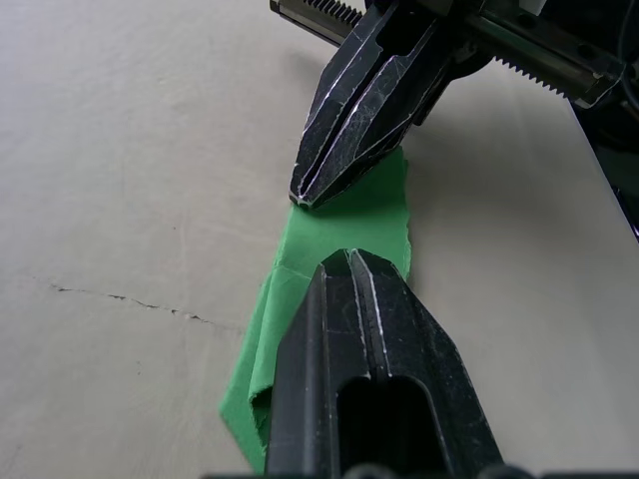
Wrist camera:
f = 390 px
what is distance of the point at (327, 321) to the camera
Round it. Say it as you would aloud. six centimetres
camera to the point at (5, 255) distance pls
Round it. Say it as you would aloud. nine centimetres
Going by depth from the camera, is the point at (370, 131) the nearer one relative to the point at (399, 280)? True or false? false
